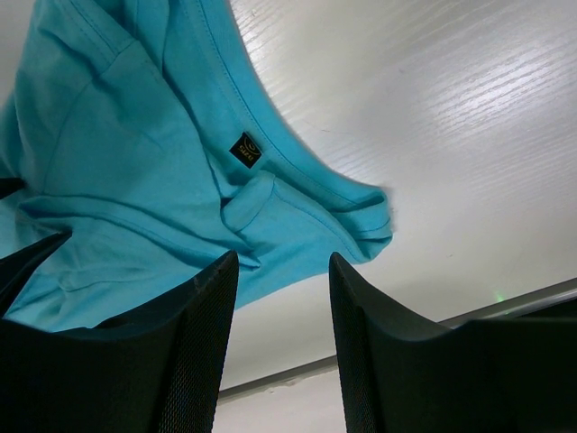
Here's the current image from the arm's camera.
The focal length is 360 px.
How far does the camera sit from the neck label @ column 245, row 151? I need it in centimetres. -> 20.5 cm
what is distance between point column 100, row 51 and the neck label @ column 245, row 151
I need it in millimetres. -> 90 mm
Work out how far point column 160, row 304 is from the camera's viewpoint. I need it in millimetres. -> 91 mm
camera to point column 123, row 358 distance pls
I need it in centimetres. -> 5.3 cm
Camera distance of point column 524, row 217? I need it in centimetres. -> 23.1 cm
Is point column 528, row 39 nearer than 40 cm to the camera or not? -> yes
